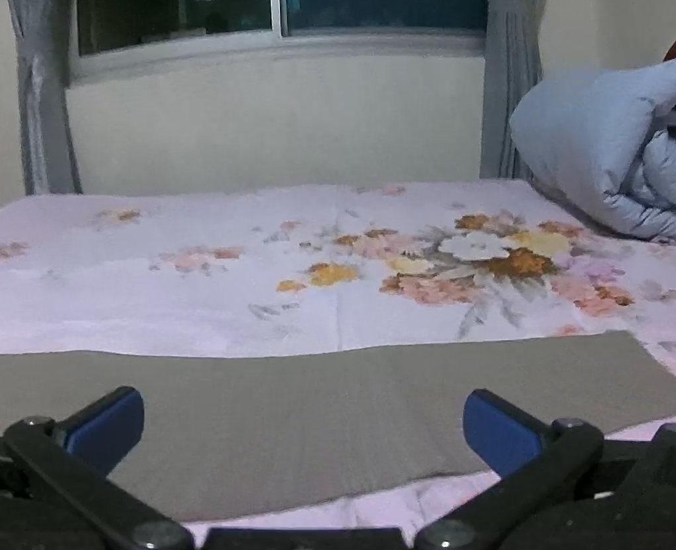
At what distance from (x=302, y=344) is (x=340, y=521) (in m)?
0.228

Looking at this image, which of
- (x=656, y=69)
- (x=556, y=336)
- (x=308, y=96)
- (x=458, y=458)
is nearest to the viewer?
(x=458, y=458)

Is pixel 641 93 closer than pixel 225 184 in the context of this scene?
Yes

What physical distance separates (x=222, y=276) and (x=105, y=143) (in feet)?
4.421

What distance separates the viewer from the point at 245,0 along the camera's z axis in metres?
1.618

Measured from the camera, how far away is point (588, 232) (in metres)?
0.855

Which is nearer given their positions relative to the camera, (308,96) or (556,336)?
(556,336)

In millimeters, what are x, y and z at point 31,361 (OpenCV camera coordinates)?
(-312, 88, 429)

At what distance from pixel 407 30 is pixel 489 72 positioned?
339 millimetres

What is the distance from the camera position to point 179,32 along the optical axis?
1.644m

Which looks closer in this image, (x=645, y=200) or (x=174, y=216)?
(x=645, y=200)

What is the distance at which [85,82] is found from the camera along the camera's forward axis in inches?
64.09

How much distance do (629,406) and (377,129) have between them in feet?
4.924

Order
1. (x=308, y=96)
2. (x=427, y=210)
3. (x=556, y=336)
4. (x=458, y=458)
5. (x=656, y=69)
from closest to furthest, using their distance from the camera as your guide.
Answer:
(x=458, y=458), (x=556, y=336), (x=656, y=69), (x=427, y=210), (x=308, y=96)

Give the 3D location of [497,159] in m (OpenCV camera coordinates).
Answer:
(0.578, -0.415, 1.681)

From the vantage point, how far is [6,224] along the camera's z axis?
3.368 ft

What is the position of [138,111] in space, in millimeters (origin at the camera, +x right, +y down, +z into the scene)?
(-735, -613, 1658)

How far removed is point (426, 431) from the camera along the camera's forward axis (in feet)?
1.141

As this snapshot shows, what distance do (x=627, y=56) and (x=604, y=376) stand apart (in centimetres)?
156.8

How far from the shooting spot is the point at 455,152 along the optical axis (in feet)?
5.732

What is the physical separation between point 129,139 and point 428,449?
1716 millimetres

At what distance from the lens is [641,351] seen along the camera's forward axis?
17.18 inches

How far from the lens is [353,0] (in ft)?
5.342
